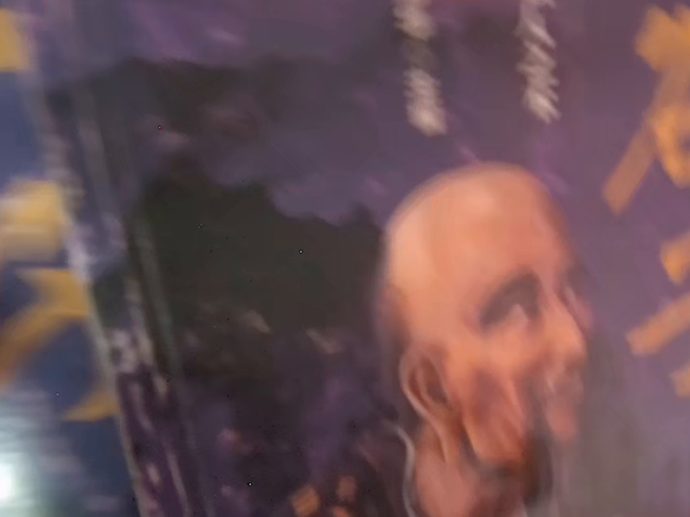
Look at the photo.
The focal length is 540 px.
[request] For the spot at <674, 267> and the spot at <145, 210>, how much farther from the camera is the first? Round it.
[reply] Depth difference is 0.03 m.
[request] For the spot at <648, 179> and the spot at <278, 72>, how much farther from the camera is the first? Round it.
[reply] Depth difference is 0.02 m.
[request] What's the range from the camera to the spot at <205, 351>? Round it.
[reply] That's 0.08 m.
